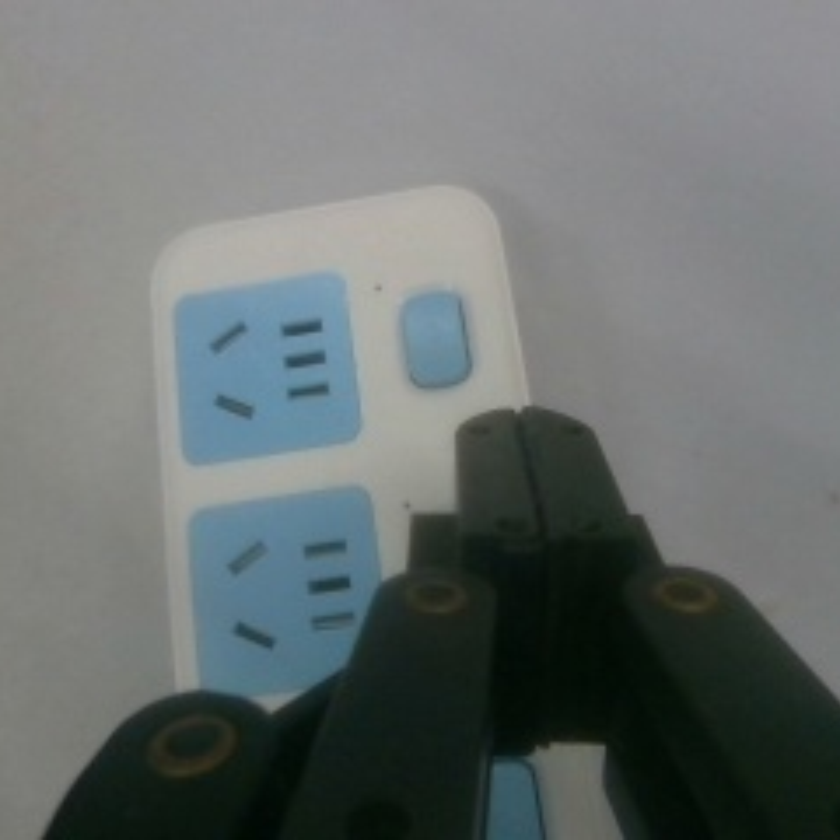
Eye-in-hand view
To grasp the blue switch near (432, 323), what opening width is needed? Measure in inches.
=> About 0.4 in
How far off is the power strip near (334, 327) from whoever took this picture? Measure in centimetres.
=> About 14.3 cm
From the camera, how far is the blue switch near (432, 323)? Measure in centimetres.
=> About 14.1 cm
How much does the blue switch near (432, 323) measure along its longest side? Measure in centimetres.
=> About 1.8 cm
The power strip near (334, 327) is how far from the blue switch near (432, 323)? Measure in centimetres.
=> About 1.9 cm
